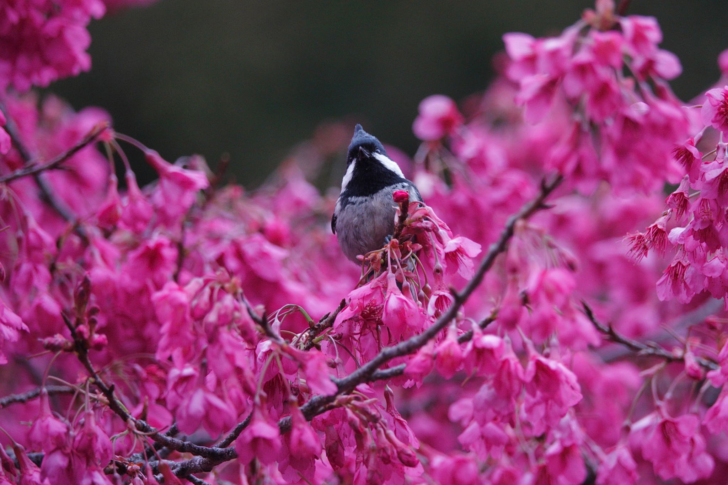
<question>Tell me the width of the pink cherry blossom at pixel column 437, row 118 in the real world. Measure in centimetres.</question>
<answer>about 2.3cm</answer>
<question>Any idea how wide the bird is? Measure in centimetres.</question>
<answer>about 3.8cm</answer>
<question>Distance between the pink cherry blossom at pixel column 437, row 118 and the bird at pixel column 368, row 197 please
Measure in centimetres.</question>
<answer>about 8.2cm</answer>
